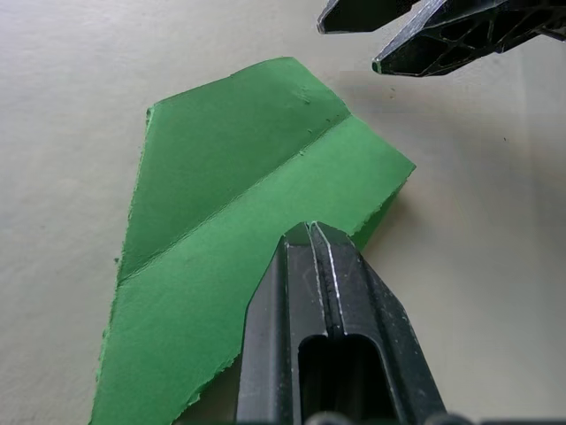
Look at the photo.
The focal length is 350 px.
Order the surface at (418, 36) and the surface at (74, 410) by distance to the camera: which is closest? surface at (74, 410)
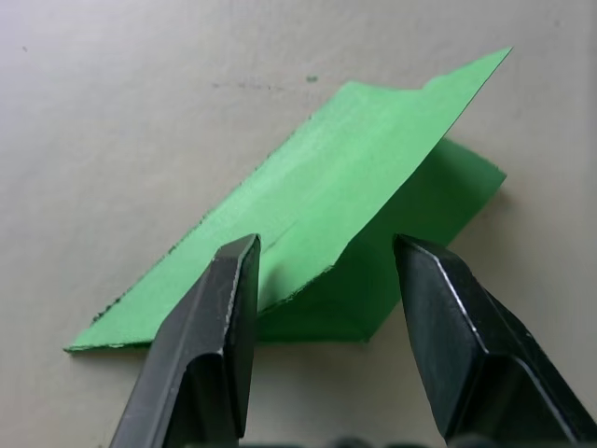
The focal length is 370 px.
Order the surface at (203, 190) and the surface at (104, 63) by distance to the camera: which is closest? surface at (203, 190)
